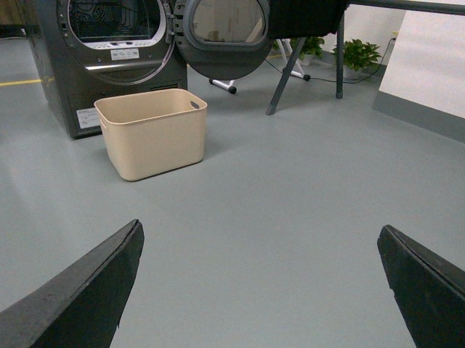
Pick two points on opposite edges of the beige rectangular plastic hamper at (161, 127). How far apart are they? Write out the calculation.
Real span ≈ 37.1 cm
Endpoints: (105, 143), (206, 115)
Apparent span = √((206 − 105)² + (143 − 115)²) = 105 px
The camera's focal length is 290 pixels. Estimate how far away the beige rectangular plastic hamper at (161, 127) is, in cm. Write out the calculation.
Depth = focal length × real span ÷ apparent span = 290 × 37.1 ÷ 105 = 102.5 cm
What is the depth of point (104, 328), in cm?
7.9
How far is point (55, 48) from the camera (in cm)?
106.9
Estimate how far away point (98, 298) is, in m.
0.074
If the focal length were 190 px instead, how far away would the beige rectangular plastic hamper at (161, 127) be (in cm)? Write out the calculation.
Depth = focal length × real span ÷ apparent span = 190 × 37.1 ÷ 105 = 67.1 cm
